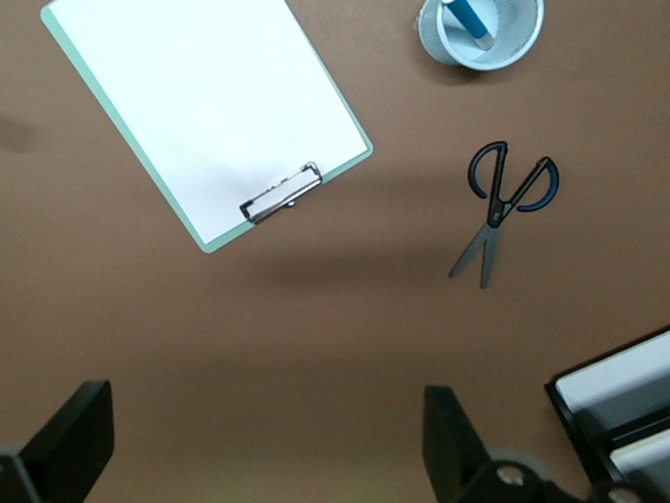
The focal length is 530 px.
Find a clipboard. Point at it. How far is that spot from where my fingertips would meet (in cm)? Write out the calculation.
Where the fingertips would meet: at (272, 398), depth ≈ 16.4 cm
Clipboard: at (181, 32), depth ≈ 54.4 cm
Forward = object depth - fingertip depth = 54.4 - 16.4 = 38.0 cm
Right of the fingertips ≈ -11.9 cm
Down from the fingertips ≈ -23.8 cm
Distance = sqrt(forward^2 + right^2 + down^2) = sqrt(38.0^2 + (-11.9)^2 + (-23.8)^2) = 46.4 cm
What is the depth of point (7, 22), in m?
0.548
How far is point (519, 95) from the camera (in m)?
0.550
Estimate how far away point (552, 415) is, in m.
0.627
